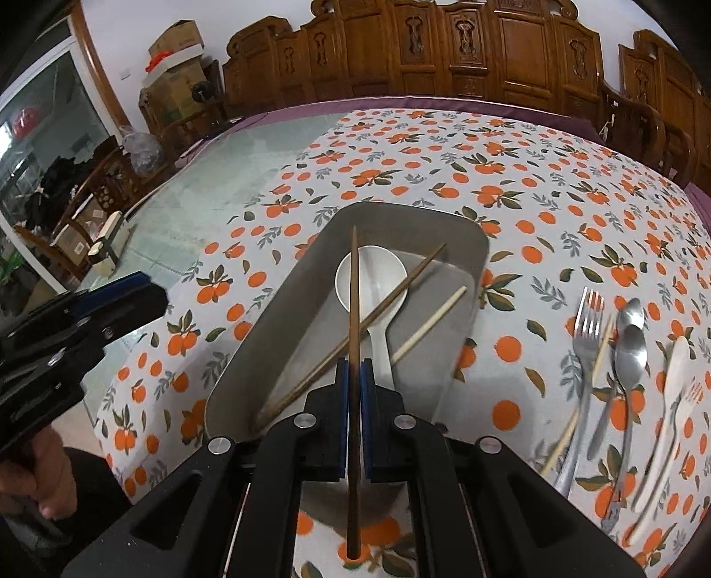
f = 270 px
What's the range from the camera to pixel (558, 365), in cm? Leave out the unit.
15.5
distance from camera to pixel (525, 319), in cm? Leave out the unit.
18.3
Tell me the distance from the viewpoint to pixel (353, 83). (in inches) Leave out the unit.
39.9
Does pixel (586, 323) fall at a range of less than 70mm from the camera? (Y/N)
N
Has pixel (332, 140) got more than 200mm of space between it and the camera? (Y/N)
Y
